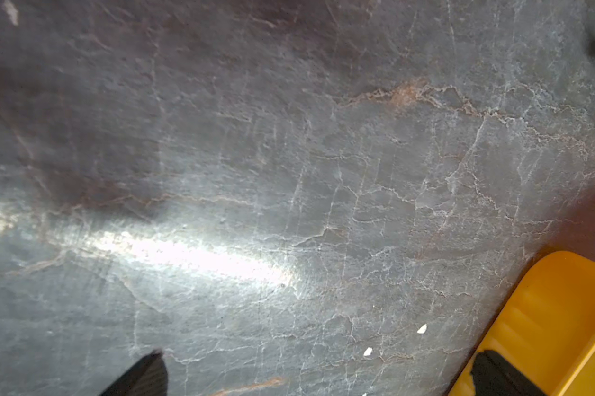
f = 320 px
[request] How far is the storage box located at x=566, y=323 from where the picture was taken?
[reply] 23.1 cm
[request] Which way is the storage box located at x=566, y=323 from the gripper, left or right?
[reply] Right
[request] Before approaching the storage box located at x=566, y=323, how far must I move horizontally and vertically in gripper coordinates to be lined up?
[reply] 18.0 cm to the right; 9.9 cm down
